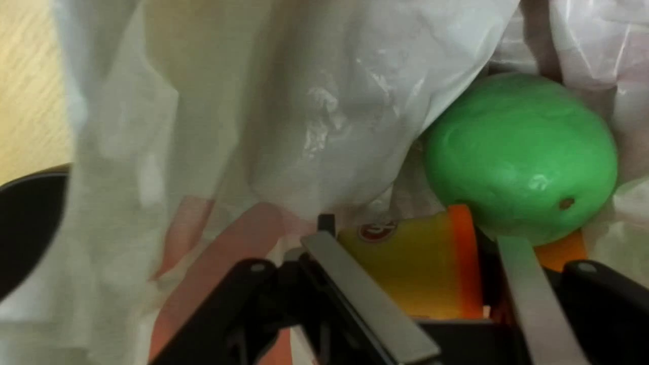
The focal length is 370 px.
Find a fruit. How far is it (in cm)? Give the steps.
Position in the image: (521, 156)
Opposite edges: (453, 103), (590, 217)
Apparent size = √((590 - 453)² + (217 - 103)²) = 178 px
Physical size ≈ 7.5 cm
Distance = focal length · physical size / apparent size = 370 · 7.5 / 178 = 15.6 cm
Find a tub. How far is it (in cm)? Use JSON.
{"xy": [408, 266], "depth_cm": 12.7}
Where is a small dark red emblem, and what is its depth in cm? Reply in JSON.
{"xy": [375, 231], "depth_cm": 14.0}
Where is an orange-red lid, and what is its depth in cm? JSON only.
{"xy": [467, 261], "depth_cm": 12.4}
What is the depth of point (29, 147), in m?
0.248
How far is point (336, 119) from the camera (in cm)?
16.9
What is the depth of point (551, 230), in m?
0.156
